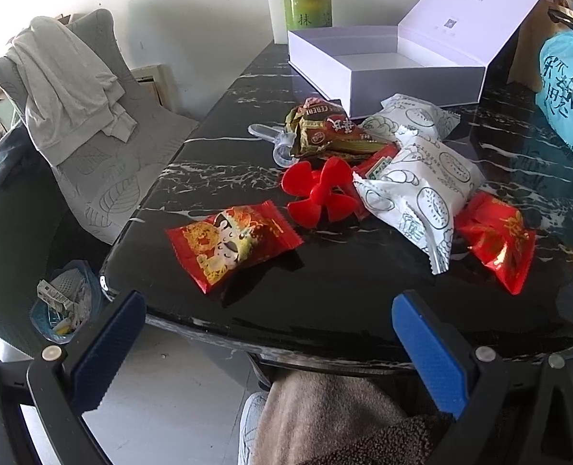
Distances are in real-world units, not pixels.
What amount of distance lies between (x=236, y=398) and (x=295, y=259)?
756 mm

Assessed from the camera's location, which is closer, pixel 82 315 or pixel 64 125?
pixel 64 125

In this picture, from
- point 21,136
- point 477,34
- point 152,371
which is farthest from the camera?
point 152,371

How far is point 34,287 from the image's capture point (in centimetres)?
63.5

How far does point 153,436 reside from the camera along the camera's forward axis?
2.211 ft

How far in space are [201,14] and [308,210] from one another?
2.626ft

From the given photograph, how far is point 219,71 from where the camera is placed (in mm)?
796

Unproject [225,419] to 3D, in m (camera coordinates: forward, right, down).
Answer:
(0.724, -0.168, 0.551)

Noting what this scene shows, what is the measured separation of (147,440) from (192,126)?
1.007 m

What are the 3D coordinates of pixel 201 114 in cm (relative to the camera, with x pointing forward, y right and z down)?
(93.5, -29.3, -40.5)

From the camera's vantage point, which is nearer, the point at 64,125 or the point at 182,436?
the point at 64,125

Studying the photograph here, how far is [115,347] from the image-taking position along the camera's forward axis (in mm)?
79

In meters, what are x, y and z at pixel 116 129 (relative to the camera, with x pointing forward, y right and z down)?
(0.705, -0.486, -0.284)

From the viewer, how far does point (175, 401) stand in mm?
754

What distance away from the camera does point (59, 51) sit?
0.497 metres

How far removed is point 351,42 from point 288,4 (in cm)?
12.7

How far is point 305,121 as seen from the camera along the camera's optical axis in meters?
0.216

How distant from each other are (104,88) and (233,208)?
2.491 feet

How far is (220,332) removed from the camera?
17.2 centimetres

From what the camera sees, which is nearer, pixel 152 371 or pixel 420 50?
pixel 420 50

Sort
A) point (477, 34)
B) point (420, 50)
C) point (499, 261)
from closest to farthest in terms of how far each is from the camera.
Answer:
point (499, 261), point (477, 34), point (420, 50)

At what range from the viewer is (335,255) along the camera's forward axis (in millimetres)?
194
